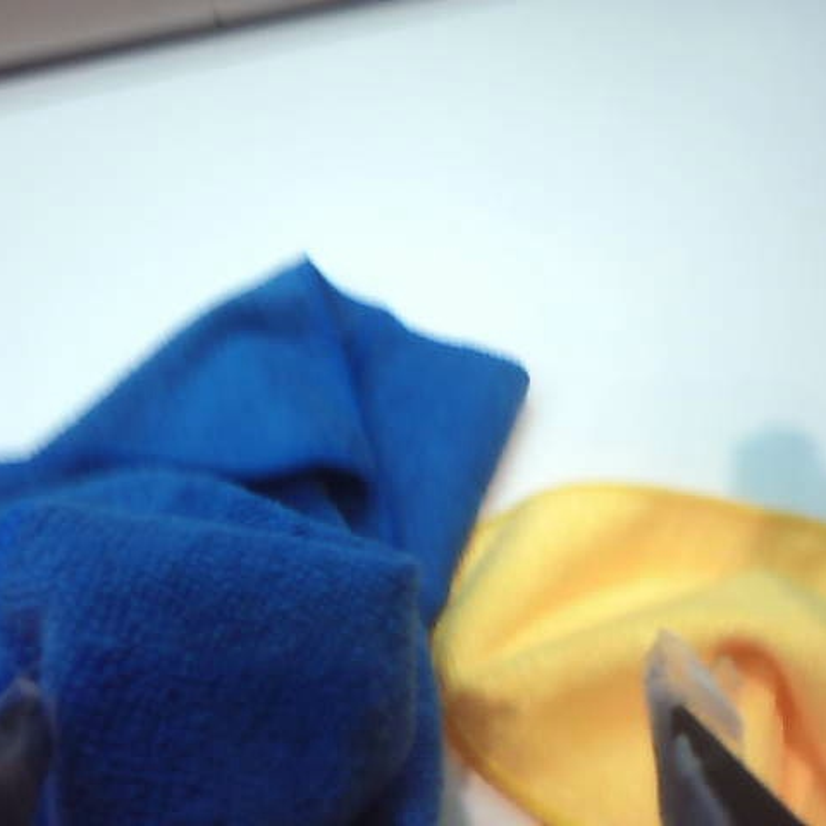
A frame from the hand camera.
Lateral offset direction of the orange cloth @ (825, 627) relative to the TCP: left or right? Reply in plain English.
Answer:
Compared with the jaws, the orange cloth is off to the right.
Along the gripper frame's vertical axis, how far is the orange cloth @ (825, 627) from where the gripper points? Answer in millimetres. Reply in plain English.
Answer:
The up/down offset of the orange cloth @ (825, 627) from the tool axis, in the end effector's frame, is 69 mm down.
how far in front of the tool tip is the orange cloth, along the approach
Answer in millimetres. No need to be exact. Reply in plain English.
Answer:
The orange cloth lies ahead of the gripper tips, along the gripper axis, by 89 mm.
